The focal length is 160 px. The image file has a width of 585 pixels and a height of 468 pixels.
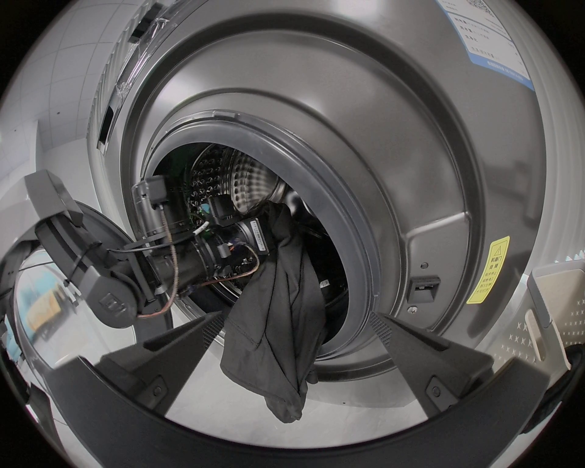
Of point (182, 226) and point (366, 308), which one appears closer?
point (366, 308)

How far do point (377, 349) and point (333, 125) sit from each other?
0.205 m

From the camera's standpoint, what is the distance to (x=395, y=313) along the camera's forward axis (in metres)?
0.106

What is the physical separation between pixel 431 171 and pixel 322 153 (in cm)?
5.9

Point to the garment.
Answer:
(274,317)

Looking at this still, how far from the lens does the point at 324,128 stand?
0.075 metres

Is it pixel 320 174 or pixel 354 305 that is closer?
pixel 320 174

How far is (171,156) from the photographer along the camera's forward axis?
129mm

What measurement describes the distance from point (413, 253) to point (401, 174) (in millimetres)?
49

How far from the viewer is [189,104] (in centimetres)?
9.1

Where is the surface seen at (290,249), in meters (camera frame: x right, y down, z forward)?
(-0.003, 0.022, 0.209)

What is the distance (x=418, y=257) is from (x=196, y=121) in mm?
180

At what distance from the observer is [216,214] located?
0.605 ft

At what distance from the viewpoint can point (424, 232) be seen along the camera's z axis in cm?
7.6

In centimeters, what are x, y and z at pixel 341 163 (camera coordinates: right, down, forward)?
(2.6, -3.8, 8.0)

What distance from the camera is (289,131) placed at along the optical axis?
0.264 ft

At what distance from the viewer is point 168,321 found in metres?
0.247

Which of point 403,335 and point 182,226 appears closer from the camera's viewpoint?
point 403,335
